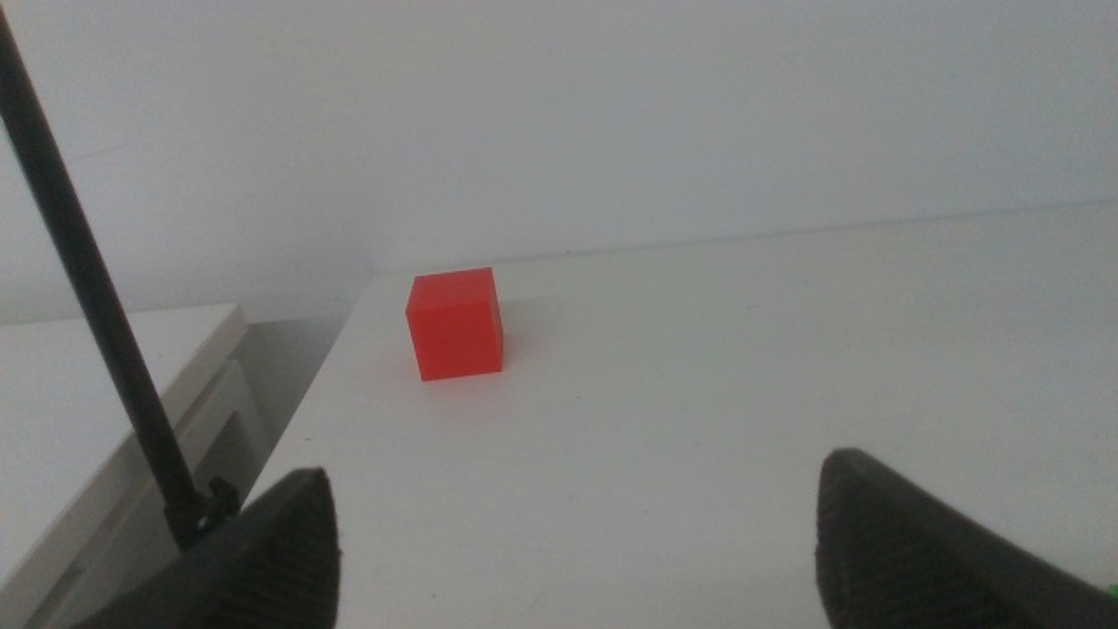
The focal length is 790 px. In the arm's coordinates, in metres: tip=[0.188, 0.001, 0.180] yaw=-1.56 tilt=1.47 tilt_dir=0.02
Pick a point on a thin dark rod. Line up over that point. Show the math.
Thin dark rod: at (96, 297)
Spot straight below the gripper: below the image
Gap right in the image ≈ -0.267 m
Gap up in the image ≈ 0.306 m
Image right, in the arm's axes = (cos(yaw), sin(yaw)) = (cos(-1.56), sin(-1.56)) = (0.011, -1.000)
Image up, in the arm's axes = (-sin(yaw), cos(yaw)) = (1.000, 0.011)
Move = gap right * image right + gap up * image up = -0.267 * (0.011, -1.000) + 0.306 * (1.000, 0.011) = (0.303, 0.270) m
Goal = tip + move = (0.188, 0.001) + (0.303, 0.270) = (0.491, 0.271) m
Length of the move = sqrt(0.303^2 + 0.270^2) = 0.406 m
Lined up before the move (within 0.02 m)? 0.406 >= 0.02, so no
